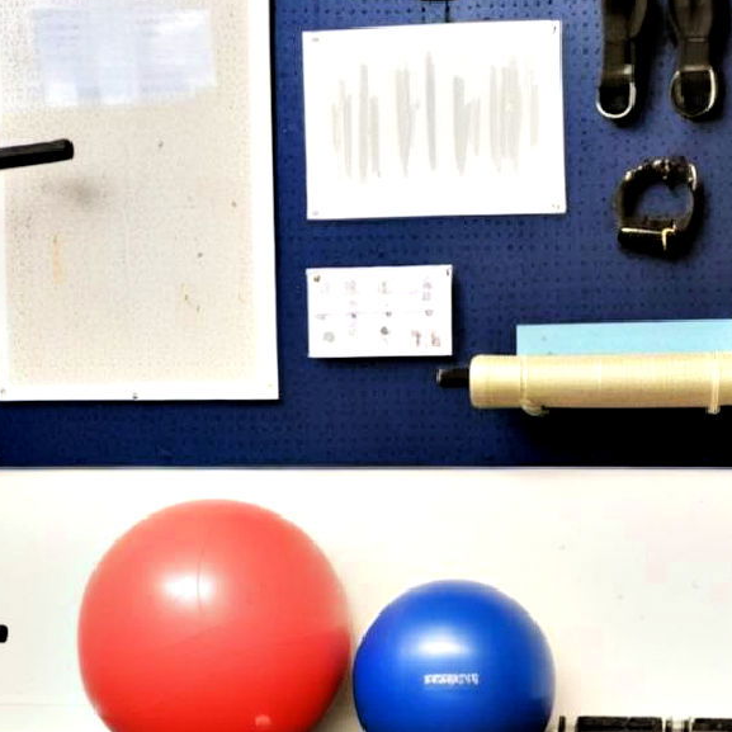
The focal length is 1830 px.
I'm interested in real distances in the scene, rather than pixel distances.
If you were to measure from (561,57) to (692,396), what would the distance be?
916mm

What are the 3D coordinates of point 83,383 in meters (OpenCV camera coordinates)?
(-0.72, 0.05, 4.71)

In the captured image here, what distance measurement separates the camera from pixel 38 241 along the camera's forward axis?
4747 mm

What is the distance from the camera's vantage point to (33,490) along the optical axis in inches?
188

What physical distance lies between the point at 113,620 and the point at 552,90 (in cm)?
163

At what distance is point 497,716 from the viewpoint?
4.04 meters

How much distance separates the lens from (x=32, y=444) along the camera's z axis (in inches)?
188

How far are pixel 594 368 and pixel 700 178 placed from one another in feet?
1.87

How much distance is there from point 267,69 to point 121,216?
526 mm

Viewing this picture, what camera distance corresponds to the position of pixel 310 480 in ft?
15.1

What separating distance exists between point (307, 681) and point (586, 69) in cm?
160

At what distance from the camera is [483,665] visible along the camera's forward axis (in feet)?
13.2

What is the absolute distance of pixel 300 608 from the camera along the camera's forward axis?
4174 millimetres

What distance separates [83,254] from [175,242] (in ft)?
0.82

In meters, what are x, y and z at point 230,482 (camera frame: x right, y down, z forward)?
(-0.34, 0.30, 4.65)

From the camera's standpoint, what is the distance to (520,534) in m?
4.45

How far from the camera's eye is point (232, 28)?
4.62 m

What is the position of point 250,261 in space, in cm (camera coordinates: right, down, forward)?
(-29, -26, 460)
